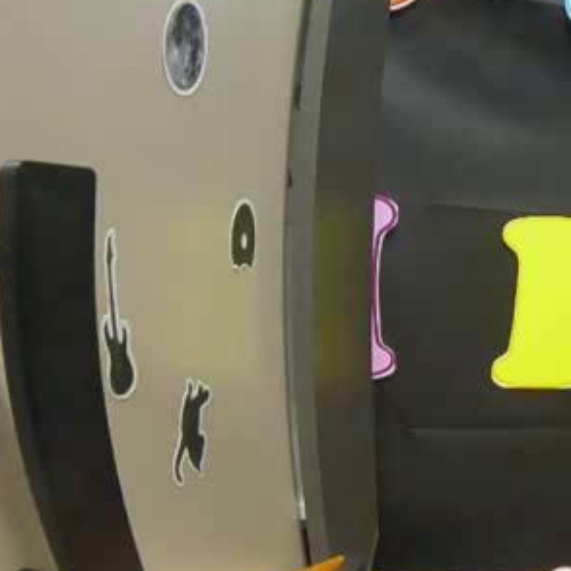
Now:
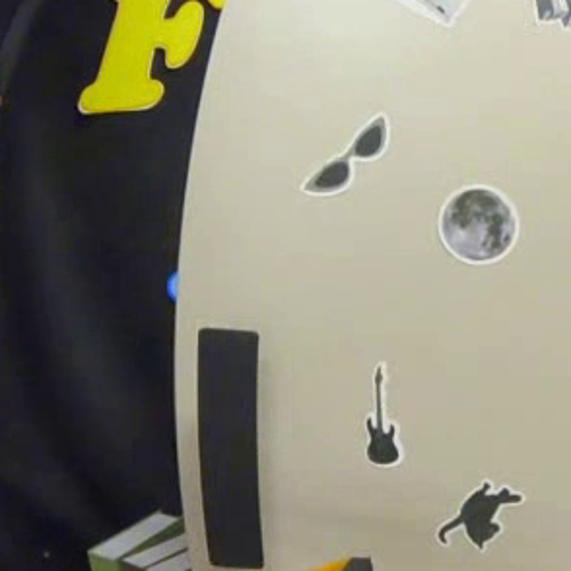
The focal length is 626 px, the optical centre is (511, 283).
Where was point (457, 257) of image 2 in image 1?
moved
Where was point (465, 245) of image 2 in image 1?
moved
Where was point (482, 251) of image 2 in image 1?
moved
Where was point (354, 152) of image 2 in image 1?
moved
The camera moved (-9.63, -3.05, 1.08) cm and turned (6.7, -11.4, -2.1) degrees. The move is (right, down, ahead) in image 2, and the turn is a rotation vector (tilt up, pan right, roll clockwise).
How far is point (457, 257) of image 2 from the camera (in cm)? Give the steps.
Same point in image 1: it moved, so can't triangulate
Depth ≈ 16.1 cm
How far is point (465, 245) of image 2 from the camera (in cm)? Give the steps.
Same point in image 1: it moved, so can't triangulate
Depth ≈ 16.1 cm
